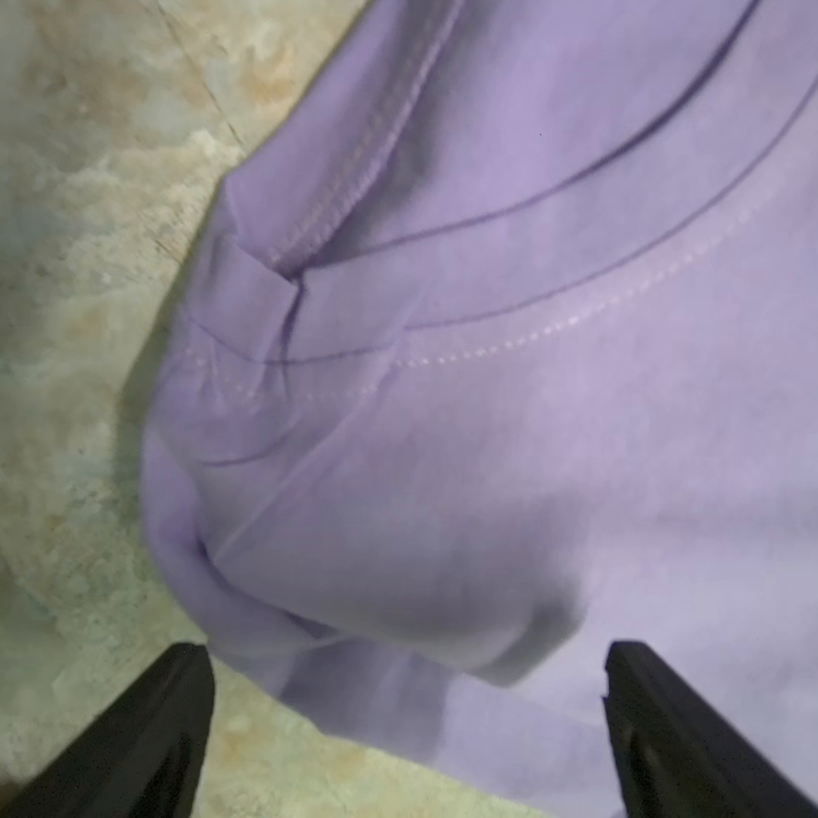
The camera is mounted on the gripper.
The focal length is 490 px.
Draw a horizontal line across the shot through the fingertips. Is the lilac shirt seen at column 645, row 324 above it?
Yes.
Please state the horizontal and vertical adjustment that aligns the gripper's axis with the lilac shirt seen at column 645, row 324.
5 centimetres to the right, 5 centimetres up.
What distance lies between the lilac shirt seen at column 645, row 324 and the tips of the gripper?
Around 8 centimetres.
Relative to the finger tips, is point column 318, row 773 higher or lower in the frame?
Lower.
